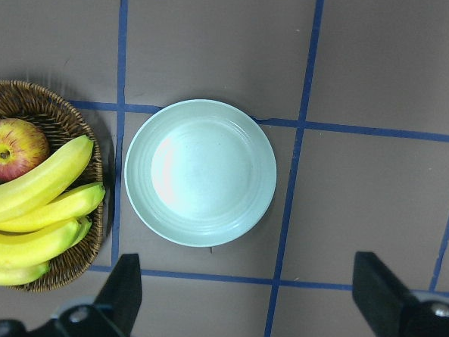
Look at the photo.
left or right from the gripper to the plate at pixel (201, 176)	Left.
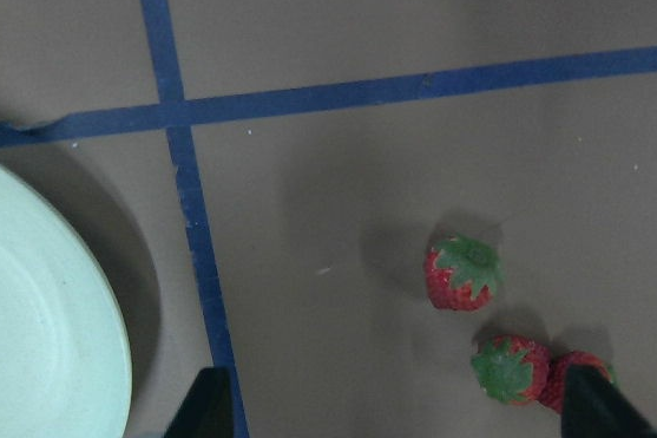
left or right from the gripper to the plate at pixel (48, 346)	Left.
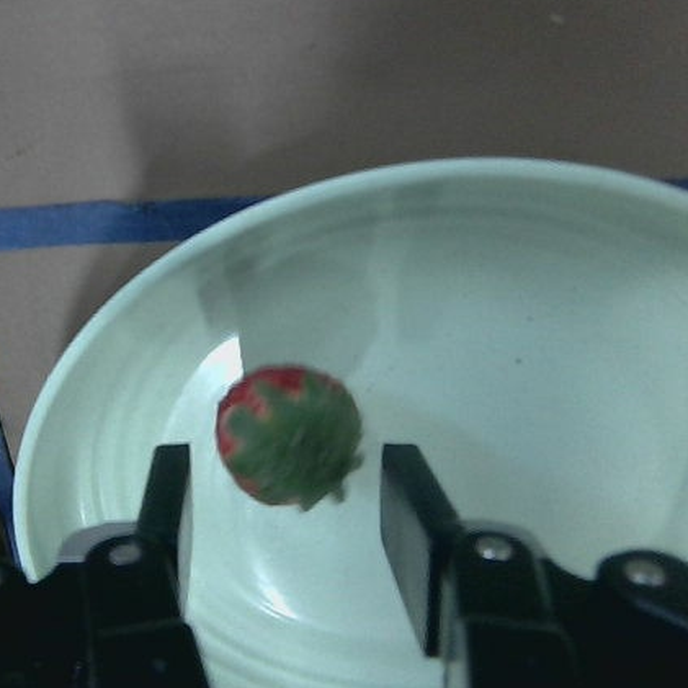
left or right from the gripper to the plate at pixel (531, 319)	Right.
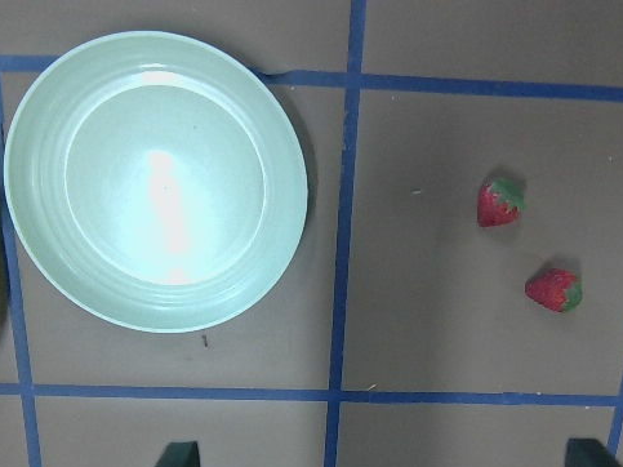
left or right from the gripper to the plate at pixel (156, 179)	Left.
